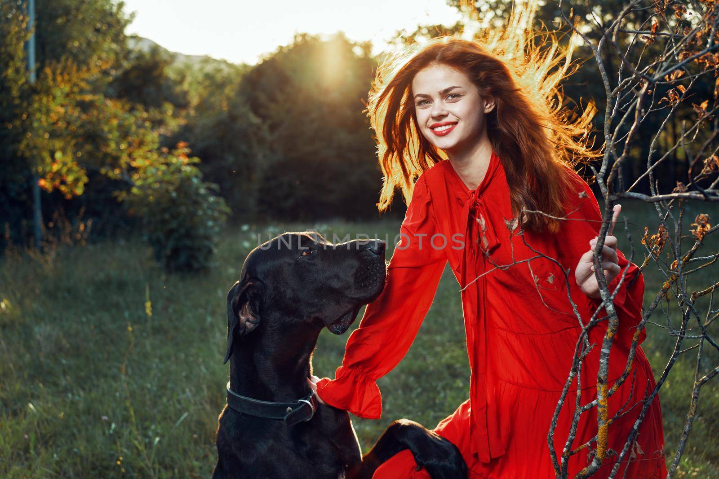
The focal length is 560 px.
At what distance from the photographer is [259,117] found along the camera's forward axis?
56.1 ft

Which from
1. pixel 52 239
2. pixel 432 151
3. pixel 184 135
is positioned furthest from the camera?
pixel 184 135

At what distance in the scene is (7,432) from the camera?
3506 millimetres

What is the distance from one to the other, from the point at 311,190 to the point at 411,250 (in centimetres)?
1562

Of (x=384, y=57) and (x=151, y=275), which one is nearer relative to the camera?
(x=384, y=57)

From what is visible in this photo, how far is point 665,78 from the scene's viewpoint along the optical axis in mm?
1417

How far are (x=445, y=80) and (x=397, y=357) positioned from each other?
46.9 inches

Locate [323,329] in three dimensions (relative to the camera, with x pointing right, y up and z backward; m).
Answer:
(-0.39, -0.98, -6.14)

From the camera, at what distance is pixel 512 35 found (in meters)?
2.52

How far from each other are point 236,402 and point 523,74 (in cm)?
188

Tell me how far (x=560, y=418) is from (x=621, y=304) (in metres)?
0.51

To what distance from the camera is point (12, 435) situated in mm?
3484

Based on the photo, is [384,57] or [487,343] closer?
[487,343]

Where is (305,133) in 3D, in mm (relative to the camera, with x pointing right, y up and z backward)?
(-1668, 3295, -17531)

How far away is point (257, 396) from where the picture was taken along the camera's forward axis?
2420 mm

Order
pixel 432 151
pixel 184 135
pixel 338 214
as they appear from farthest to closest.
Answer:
1. pixel 338 214
2. pixel 184 135
3. pixel 432 151

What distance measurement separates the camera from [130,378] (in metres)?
4.35

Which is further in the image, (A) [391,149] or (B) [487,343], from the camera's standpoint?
(A) [391,149]

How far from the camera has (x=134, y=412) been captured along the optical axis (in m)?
3.88

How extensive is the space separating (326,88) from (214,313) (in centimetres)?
1257

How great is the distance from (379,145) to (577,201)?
1095 millimetres

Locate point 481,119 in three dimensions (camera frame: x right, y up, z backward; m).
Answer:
(0.52, 0.51, -2.41)

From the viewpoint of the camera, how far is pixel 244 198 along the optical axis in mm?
15289
